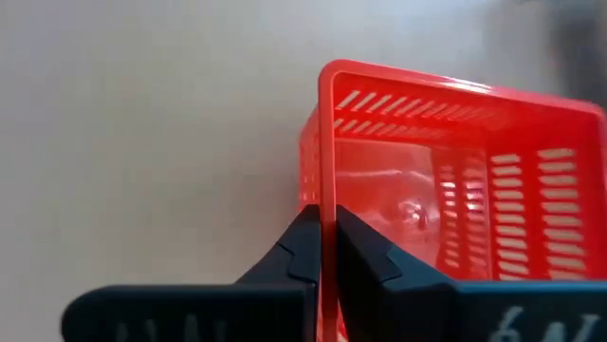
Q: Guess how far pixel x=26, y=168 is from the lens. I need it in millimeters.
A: 133mm
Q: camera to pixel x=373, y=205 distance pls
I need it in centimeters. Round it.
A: 16cm
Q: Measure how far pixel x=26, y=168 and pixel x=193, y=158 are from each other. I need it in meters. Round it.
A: 0.07m
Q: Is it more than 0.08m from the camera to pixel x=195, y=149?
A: yes
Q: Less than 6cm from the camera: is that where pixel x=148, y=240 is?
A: no
